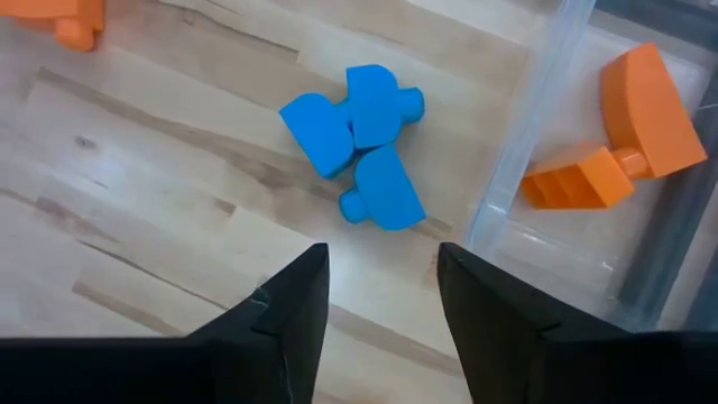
1. Suppose the orange block at (73, 26) and the small blue plastic block at (383, 198) swapped positions. From the camera's view, which side of the small blue plastic block at (383, 198) would the orange block at (73, 26) sit on, right or left?
a: left b: right
b: right
2. Is the small blue plastic block at (383, 198)'s pixel column index in the image higher than the orange block at (73, 26)'s?
a: yes b: no
a: yes
